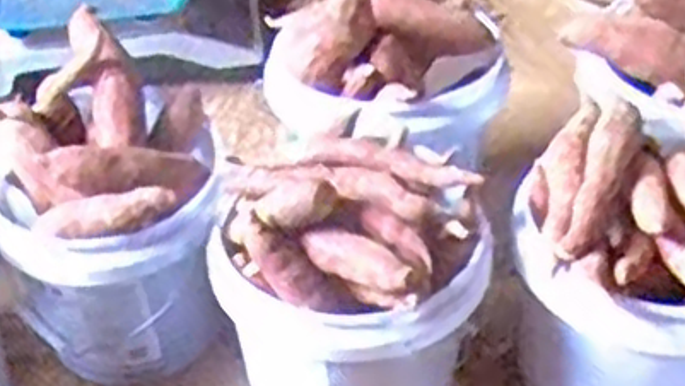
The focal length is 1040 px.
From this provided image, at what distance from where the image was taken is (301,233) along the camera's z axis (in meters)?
0.744

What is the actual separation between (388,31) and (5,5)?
0.538m

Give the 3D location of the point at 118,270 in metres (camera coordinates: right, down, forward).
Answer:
(-0.177, 0.061, 0.805)

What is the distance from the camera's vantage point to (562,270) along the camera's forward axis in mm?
734

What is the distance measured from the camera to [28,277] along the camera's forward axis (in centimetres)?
82.2

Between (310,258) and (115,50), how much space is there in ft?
0.879

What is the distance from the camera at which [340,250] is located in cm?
74.0

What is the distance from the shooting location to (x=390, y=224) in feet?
2.478

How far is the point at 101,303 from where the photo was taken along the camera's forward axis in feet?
2.687

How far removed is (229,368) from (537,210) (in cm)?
32.1

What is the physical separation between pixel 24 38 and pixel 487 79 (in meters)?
0.550

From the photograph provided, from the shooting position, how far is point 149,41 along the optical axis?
3.750ft

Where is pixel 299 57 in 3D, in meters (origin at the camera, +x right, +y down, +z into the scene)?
(-0.038, -0.116, 0.903)

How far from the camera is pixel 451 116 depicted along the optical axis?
91.5 centimetres

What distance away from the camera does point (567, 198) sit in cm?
76.3

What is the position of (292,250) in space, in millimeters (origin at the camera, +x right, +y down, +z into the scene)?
(-36, 41, 741)

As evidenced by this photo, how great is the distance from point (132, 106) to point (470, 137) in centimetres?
29.8
